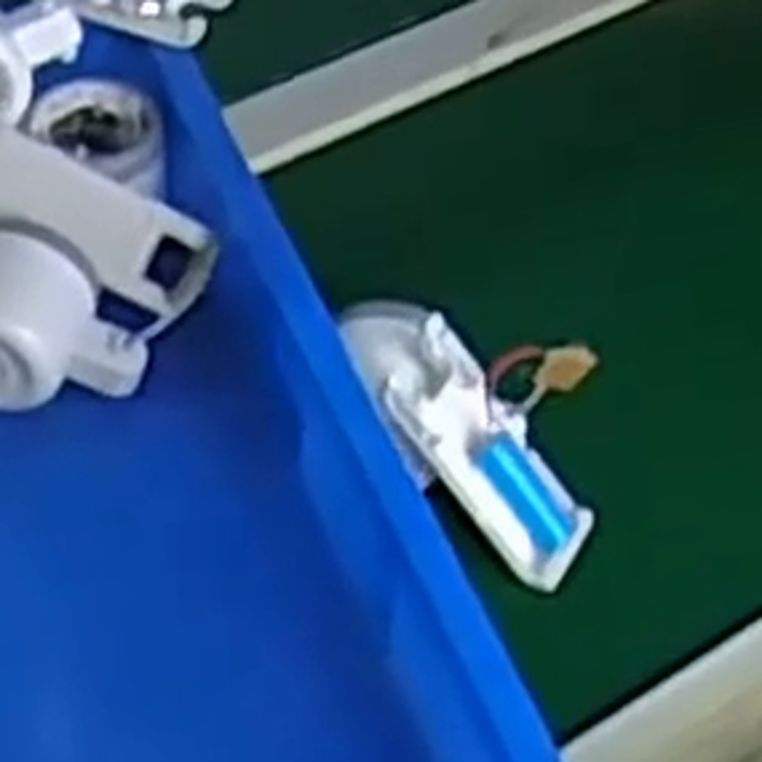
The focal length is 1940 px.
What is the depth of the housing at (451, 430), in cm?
72.2
